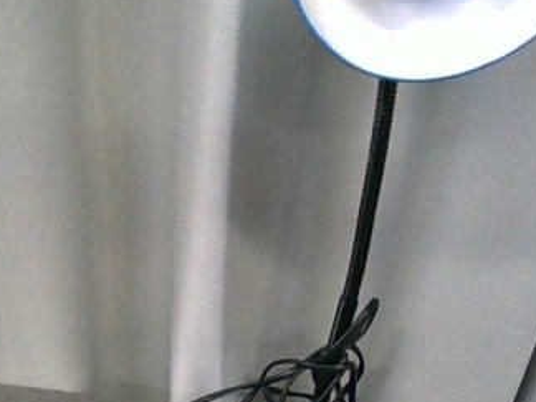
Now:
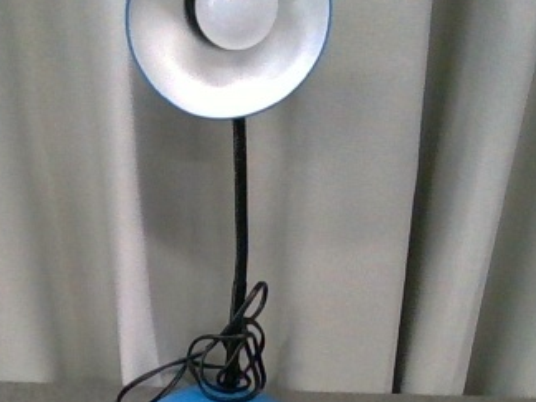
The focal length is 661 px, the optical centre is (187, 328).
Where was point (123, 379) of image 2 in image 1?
[173, 396]
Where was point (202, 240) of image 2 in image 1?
[295, 235]
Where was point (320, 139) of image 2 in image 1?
[481, 117]
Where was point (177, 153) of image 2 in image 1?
[283, 119]
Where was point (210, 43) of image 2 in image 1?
out of view
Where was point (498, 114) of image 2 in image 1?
out of view
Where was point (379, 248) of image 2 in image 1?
[529, 266]
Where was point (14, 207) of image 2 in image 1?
[56, 173]
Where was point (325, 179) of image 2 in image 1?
[476, 171]
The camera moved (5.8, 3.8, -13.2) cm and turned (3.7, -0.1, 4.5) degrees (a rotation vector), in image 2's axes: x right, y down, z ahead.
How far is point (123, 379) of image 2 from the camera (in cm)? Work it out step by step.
In image 1: (173, 396)
Lens distortion: small
Corrected for the turn = (173, 396) rotated by (-3.7, 0.1, -4.5) degrees = (181, 440)
Disparity in y = 440 − 379 = 61 px
Pixels from centre = 440 − 328 = 112 px
Depth = (focal length × move down − pixels from centre × move ahead) / disparity = (661 × 3.8 − 112 × (-13.2)) / 61 = (2511.8 − (-1478.4)) / 61 = 3990.2 / 61 = 65.4 cm
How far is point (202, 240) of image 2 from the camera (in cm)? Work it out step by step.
In image 1: (295, 235)
Lens distortion: small
Corrected for the turn = (295, 235) rotated by (-3.7, 0.1, -4.5) degrees = (289, 270)
Disparity in x = 289 − 202 = 87 px
Pixels from centre = 289 − 187 = 102 px
Depth = (focal length × move right − pixels from centre × move ahead) / disparity = (661 × 5.8 − 102 × (-13.2)) / 87 = (3833.8 − (-1346.4)) / 87 = 5180.2 / 87 = 59.5 cm
